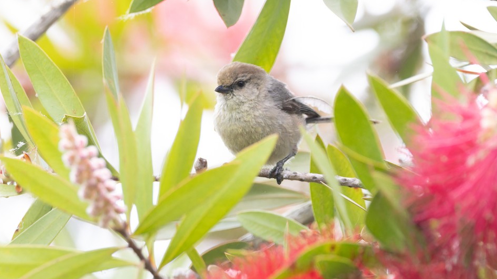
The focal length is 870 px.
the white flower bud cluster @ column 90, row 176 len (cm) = 4.0
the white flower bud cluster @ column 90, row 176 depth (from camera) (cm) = 31.5
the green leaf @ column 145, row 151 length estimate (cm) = 6.4
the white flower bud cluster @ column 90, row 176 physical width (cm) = 1.2
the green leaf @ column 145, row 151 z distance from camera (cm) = 37.1
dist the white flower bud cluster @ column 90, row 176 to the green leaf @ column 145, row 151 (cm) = 5.8
